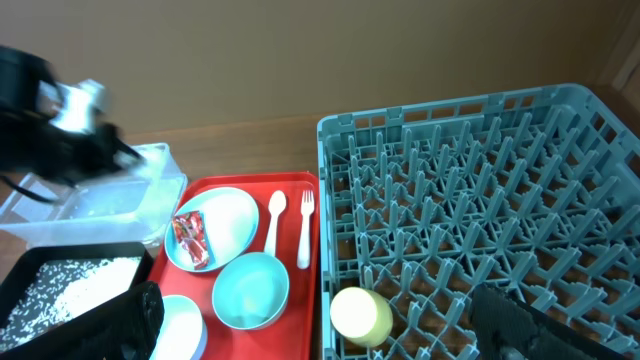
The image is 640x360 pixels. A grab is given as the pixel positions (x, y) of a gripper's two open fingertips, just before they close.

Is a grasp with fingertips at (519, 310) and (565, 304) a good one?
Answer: Yes

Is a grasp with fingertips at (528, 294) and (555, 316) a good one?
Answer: Yes

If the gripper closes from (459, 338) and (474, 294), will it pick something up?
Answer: No

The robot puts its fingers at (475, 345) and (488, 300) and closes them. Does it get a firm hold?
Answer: No

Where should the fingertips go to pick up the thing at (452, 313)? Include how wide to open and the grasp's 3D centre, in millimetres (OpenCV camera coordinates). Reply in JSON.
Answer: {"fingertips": [[438, 309], [469, 315]], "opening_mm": 39, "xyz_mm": [189, 184, 444]}

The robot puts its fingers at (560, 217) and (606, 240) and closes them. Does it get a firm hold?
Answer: Yes

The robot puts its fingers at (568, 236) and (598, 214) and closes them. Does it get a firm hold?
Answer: No

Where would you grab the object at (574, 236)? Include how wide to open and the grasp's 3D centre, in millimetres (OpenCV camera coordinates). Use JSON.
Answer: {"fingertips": [[558, 223], [610, 227]], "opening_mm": 67, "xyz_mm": [409, 71, 491]}

